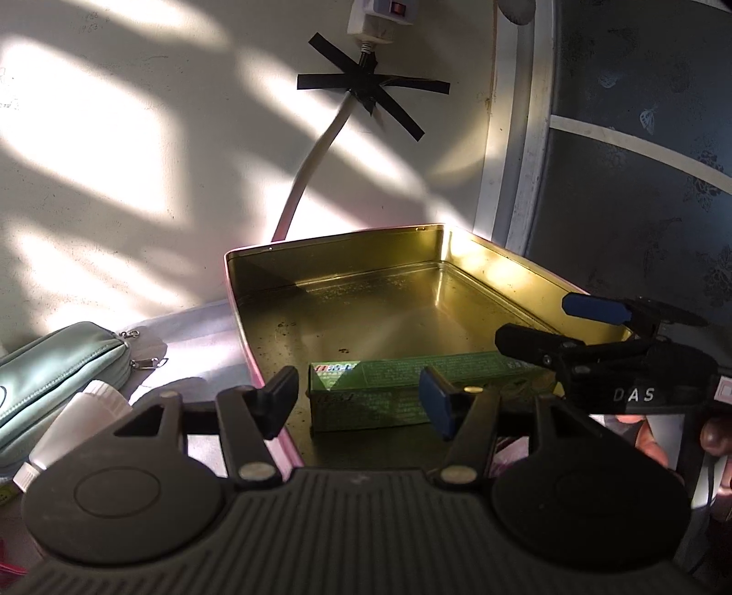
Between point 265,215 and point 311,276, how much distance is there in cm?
9.3

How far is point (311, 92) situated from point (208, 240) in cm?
20.7

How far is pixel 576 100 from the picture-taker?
1.280ft

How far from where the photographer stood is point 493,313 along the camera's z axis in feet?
1.260

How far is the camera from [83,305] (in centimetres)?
30.2

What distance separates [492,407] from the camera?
88mm

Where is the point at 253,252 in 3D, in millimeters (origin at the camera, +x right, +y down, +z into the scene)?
(-115, -46, 367)

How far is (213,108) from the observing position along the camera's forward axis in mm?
293

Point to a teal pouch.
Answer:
(51,366)

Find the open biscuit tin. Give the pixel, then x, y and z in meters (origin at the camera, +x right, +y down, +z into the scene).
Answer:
(348,247), at (-0.011, -0.058, 0.420)

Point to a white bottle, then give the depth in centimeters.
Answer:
(78,426), 14.8 centimeters

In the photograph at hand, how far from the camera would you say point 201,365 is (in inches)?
11.18

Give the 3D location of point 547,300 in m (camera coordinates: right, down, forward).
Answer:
(0.212, 0.007, 0.336)

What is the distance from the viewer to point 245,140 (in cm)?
32.9

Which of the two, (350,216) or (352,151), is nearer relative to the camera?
(352,151)

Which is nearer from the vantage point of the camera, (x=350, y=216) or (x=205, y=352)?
(x=205, y=352)

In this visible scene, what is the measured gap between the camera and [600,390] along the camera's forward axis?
118mm

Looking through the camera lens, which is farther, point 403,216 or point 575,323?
point 403,216

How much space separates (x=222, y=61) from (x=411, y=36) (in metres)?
0.251

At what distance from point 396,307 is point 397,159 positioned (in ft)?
0.676
